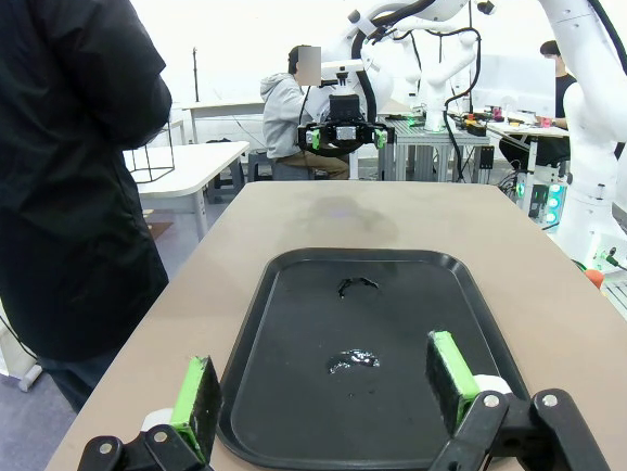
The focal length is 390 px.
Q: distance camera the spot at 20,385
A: 1.249 m
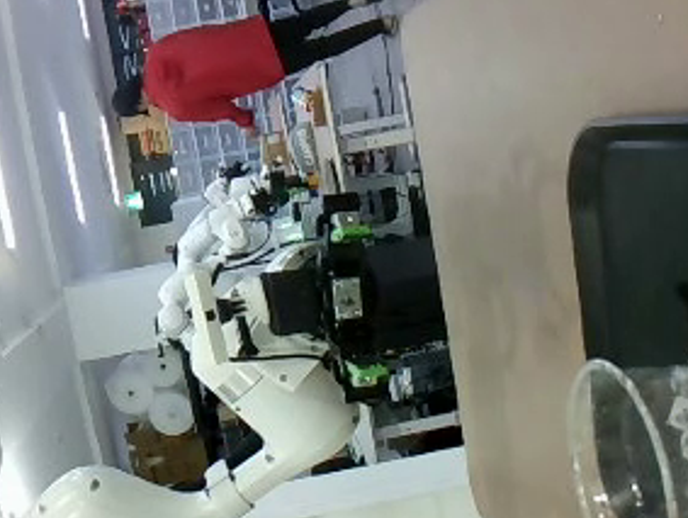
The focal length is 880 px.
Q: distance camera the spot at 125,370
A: 5.624 m
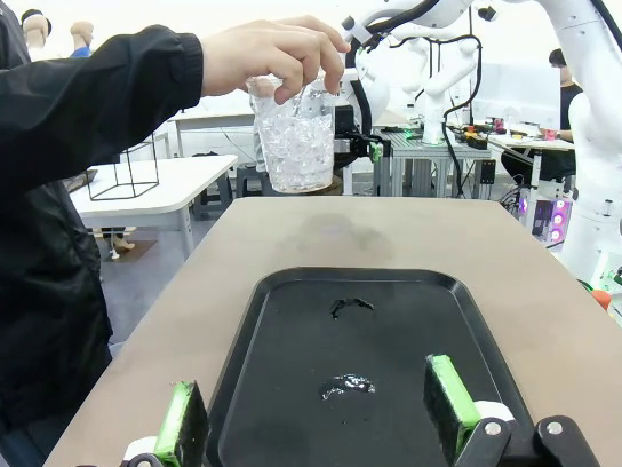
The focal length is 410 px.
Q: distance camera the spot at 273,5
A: 3.378 m
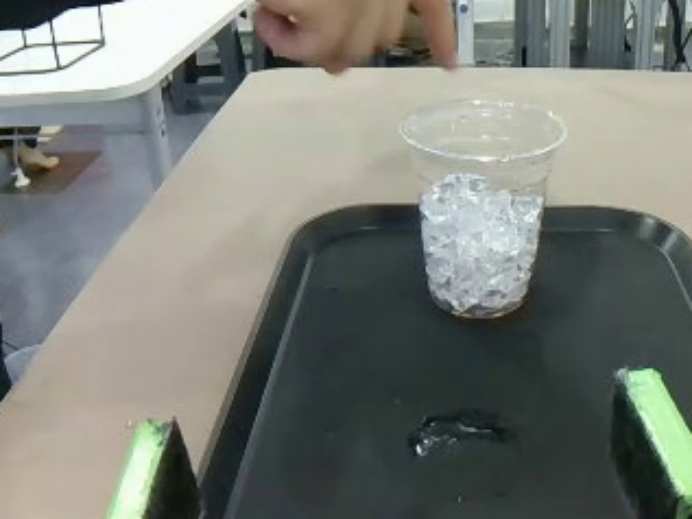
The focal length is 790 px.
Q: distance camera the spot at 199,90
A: 3.439 m
